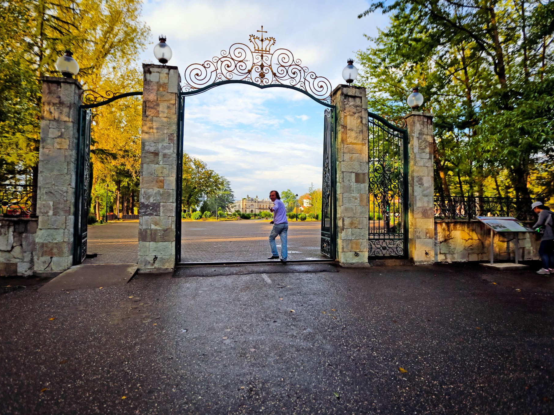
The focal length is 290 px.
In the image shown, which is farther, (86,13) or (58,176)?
(86,13)

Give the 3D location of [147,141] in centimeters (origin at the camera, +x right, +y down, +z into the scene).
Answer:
(-287, -146, 655)

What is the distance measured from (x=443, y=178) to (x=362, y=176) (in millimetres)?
8102

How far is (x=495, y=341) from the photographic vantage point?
126 inches

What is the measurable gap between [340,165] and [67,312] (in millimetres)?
6173

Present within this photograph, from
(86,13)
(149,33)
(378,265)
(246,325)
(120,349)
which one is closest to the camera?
(120,349)

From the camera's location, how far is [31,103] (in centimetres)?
842

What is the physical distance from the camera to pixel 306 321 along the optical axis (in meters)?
3.76

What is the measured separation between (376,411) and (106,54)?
659 inches

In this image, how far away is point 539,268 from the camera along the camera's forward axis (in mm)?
7395

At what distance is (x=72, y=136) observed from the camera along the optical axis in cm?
650

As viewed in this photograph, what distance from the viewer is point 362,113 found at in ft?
25.0

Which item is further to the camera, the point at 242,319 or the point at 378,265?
the point at 378,265

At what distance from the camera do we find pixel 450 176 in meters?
14.2

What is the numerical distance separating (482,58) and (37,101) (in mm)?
14541

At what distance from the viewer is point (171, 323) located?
371 centimetres

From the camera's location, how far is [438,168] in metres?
12.9

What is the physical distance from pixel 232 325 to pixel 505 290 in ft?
16.6

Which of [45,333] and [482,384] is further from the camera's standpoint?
[45,333]

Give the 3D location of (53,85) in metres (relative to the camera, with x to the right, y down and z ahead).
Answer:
(-4.87, -2.67, 6.45)

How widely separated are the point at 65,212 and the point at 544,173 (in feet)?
47.1

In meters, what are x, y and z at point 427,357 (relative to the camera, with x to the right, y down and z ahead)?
(1.45, 1.45, 2.82)

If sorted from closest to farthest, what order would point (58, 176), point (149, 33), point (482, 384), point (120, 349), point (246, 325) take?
point (482, 384) < point (120, 349) < point (246, 325) < point (58, 176) < point (149, 33)
